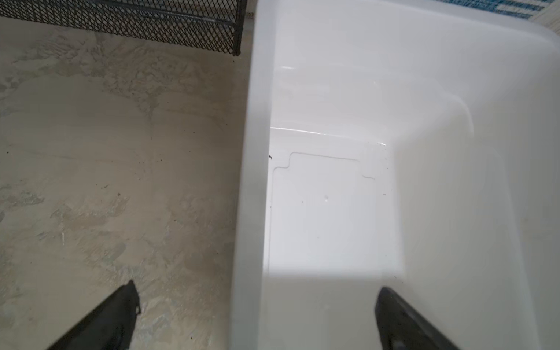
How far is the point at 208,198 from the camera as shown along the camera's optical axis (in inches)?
10.87

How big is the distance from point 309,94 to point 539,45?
0.545 feet

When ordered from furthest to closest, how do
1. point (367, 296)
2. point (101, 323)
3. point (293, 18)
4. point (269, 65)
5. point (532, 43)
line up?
point (367, 296), point (532, 43), point (293, 18), point (269, 65), point (101, 323)

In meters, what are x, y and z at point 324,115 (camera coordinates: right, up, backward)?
(0.048, 0.062, -0.275)

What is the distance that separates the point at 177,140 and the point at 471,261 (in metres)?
0.320

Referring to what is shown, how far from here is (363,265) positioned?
302mm

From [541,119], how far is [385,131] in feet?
0.407

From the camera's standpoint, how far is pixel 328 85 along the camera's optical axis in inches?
9.05

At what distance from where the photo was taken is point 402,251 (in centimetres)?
32.0

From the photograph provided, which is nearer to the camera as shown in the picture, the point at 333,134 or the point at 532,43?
the point at 532,43

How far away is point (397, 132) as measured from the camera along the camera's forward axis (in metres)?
0.309

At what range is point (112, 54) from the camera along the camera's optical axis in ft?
0.925

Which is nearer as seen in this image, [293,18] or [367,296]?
[293,18]

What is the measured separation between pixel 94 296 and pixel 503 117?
40.7 cm

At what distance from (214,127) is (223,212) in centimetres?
9.7

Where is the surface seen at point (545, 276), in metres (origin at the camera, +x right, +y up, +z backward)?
(0.195, -0.069, -0.208)

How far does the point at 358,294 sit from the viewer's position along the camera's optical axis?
295mm

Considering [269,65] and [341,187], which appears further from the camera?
[341,187]

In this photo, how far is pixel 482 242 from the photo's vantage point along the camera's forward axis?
245mm

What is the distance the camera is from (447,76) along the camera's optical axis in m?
0.220

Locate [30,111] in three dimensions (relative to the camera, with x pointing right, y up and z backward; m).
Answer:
(-0.280, 0.066, -0.247)

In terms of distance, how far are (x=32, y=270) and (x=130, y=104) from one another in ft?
0.606

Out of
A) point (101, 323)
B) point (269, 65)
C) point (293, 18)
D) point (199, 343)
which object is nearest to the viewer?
point (101, 323)
